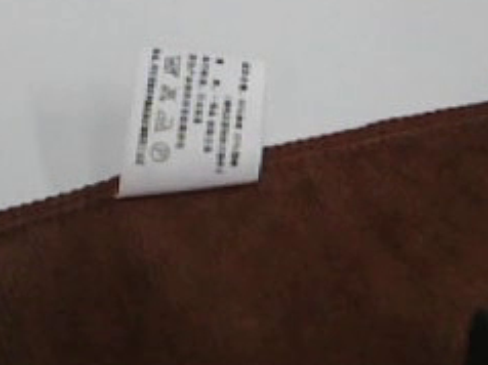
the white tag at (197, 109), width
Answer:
about 0.025 metres
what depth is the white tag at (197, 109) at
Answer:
about 0.198 metres
